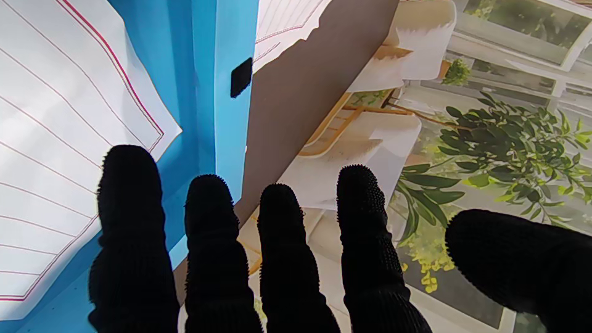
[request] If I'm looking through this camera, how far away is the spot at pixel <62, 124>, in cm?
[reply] 18.1 cm
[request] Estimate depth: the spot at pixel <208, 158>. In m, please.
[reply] 0.304 m
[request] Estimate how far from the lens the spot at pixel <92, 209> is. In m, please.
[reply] 0.240 m
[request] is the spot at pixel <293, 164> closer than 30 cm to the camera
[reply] nope
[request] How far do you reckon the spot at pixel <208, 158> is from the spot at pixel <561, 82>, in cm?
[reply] 89.4 cm
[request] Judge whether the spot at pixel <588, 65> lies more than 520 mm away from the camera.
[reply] yep
